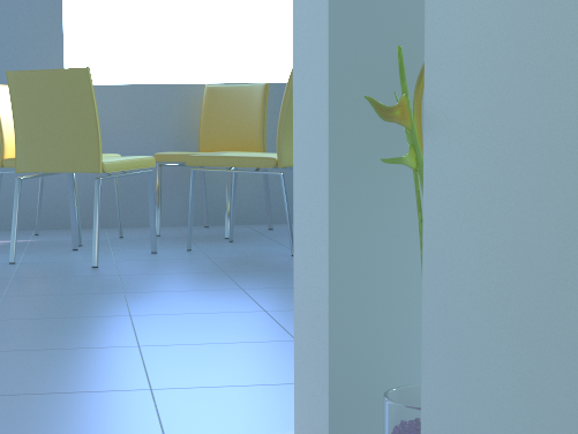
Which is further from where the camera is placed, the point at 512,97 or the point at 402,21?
the point at 402,21

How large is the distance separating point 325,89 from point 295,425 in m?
0.32

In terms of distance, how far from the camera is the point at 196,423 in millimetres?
1631

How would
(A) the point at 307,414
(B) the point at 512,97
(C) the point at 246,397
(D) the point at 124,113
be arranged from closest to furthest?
1. (B) the point at 512,97
2. (A) the point at 307,414
3. (C) the point at 246,397
4. (D) the point at 124,113

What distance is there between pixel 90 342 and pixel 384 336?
1.56m

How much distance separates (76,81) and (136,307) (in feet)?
3.63

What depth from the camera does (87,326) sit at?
2.46m

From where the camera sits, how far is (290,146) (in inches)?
154

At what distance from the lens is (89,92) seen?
11.5ft

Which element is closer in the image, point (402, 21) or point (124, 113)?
point (402, 21)

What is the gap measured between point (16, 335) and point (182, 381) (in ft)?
2.02

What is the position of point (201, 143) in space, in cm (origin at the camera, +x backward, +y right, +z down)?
(-495, -42, -35)

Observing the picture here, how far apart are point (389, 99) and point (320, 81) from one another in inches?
2.2

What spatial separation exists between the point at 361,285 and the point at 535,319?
362mm

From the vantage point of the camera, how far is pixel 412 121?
63 cm

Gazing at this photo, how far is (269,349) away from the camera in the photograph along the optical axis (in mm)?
2200

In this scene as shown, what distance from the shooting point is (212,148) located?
4940mm

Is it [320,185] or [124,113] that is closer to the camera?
[320,185]

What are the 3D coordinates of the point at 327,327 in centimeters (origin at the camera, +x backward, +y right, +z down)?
(-80, 3, 9)

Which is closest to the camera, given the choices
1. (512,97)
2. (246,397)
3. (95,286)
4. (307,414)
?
(512,97)

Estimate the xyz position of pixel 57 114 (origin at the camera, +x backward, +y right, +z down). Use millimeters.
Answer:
(-3563, -818, -362)

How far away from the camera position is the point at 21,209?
16.3 ft

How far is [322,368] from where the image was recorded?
2.68ft
